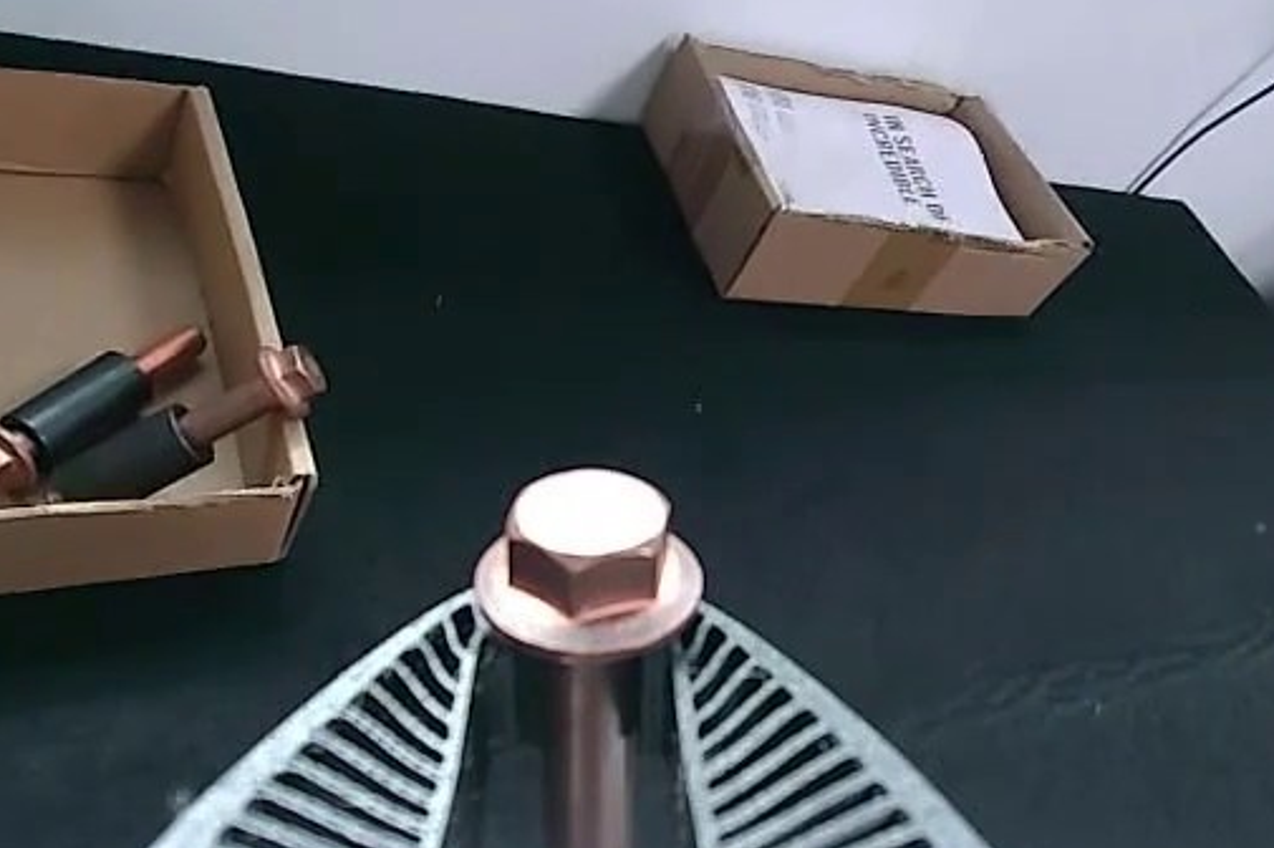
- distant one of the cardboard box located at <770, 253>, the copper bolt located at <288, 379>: the cardboard box
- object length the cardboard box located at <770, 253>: 201 mm
